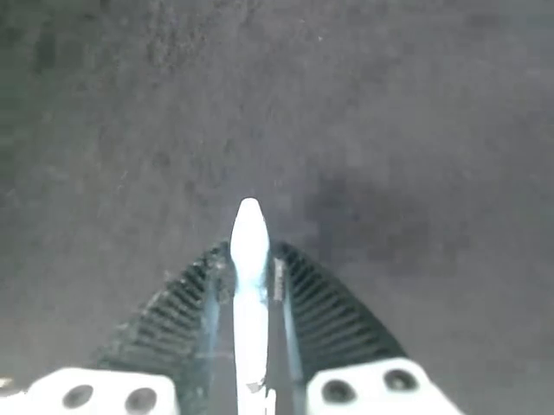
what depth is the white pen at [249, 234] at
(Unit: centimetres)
12.8 centimetres
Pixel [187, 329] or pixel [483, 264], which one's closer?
pixel [187, 329]
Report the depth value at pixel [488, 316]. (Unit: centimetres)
16.7 centimetres
